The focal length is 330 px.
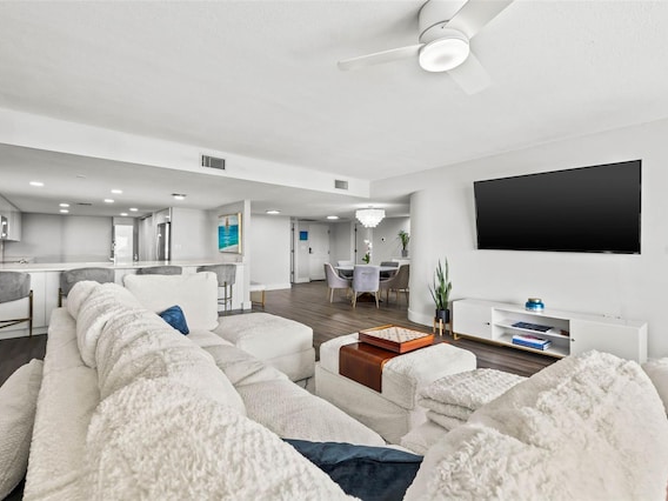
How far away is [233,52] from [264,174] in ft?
8.17

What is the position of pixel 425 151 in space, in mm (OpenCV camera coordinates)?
(1106, -1210, 4033)

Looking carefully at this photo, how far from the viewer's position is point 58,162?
11.3ft

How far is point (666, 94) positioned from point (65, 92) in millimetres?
4588

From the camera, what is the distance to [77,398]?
0.85 metres

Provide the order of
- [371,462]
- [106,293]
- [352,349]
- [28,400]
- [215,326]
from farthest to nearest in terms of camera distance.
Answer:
[215,326], [352,349], [106,293], [28,400], [371,462]

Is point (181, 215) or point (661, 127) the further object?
point (181, 215)

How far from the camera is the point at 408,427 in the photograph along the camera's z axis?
178cm

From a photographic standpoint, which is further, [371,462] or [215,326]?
[215,326]

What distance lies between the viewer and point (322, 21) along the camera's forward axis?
1.74 metres

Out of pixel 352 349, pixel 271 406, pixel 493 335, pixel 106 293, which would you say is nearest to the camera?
pixel 271 406

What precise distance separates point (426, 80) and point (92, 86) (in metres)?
2.40

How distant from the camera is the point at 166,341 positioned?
942 millimetres

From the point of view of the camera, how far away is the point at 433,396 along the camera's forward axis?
4.21 feet

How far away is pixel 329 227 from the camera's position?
11343mm

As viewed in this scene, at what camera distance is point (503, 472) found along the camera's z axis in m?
0.37

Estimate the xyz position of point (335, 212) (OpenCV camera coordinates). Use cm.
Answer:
(4, -94, 814)

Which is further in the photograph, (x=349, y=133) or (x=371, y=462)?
(x=349, y=133)

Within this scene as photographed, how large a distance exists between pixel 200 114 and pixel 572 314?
4099mm

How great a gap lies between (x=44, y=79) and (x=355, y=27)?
2185mm

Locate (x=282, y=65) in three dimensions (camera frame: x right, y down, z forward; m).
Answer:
(-0.33, -1.20, 2.13)

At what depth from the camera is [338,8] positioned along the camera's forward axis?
164 centimetres

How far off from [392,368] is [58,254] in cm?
1099
